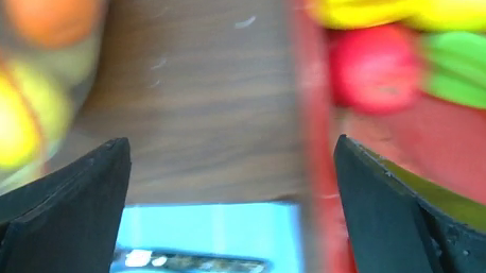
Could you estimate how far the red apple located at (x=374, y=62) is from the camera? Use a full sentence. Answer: The red apple located at (x=374, y=62) appears at a camera distance of 0.309 meters.
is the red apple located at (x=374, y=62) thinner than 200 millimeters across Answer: Yes.
